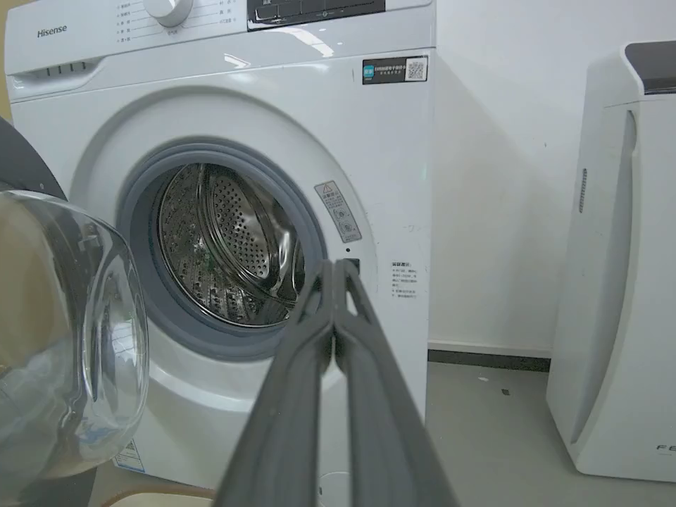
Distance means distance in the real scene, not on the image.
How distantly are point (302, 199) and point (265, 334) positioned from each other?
9.30 inches

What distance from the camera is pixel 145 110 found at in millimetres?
445

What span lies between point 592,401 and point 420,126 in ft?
2.00

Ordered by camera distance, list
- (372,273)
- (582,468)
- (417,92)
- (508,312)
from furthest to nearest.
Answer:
(508,312), (582,468), (372,273), (417,92)

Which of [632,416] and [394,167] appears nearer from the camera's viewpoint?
[394,167]

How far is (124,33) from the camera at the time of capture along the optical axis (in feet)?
1.36

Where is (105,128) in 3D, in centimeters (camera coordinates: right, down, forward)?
(-31.7, -17.1, 45.5)

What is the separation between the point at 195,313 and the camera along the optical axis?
60.6cm

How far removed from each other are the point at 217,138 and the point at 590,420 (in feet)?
2.55

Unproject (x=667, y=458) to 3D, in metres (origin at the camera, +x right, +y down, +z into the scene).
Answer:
(0.583, 0.363, 0.597)

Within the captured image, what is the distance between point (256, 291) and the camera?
91.3cm

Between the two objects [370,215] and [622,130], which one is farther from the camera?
[622,130]

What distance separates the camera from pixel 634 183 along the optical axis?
19.07 inches

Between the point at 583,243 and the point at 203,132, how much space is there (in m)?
0.66

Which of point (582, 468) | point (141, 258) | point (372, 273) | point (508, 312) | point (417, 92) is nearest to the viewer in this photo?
point (417, 92)

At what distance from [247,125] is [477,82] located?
2.003ft

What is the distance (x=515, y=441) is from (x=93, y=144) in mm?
957

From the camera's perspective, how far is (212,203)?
2.892 feet

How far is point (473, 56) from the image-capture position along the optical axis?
2.535 ft

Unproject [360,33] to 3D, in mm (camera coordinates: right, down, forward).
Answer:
(24, -230, 357)

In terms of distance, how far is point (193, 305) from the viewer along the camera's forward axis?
62.2 centimetres

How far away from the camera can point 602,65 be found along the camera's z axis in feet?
1.77

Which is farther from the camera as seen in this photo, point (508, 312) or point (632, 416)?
point (508, 312)
